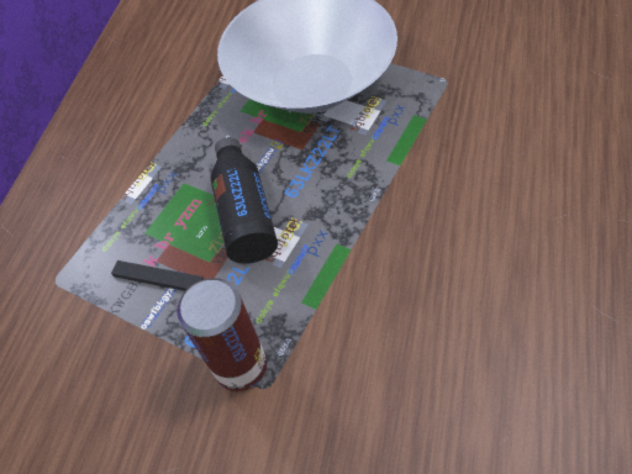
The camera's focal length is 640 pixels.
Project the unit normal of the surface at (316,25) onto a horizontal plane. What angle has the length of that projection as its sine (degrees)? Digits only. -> 49
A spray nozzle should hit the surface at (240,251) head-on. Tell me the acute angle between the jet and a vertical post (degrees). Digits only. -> 90
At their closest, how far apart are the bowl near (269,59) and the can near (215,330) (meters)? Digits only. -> 0.257
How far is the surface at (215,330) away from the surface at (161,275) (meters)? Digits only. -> 0.203
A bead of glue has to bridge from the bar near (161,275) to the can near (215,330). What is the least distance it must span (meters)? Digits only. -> 0.071
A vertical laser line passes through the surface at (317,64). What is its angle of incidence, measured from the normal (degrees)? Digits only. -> 0
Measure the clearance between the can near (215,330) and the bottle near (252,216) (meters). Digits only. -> 0.087
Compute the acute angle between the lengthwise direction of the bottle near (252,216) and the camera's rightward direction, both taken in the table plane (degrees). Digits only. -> 75
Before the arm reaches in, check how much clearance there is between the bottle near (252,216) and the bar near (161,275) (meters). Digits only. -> 0.035
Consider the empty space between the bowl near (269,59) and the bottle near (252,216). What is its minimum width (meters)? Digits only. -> 0.049
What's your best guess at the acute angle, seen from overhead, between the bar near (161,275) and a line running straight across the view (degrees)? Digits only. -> 15
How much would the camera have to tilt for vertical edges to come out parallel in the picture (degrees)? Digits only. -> 56
